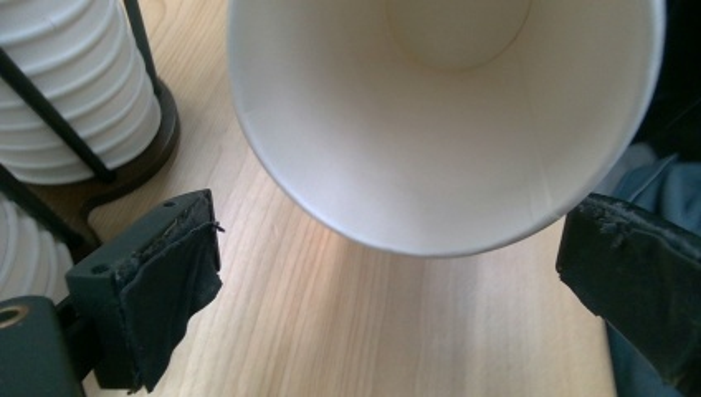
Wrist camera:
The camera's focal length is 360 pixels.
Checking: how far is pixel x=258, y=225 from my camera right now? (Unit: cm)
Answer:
About 20.7 centimetres
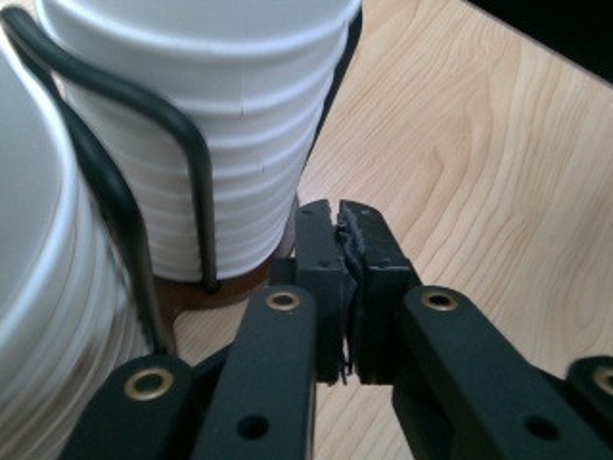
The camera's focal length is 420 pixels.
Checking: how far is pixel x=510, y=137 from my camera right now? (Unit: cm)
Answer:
About 31.8 centimetres
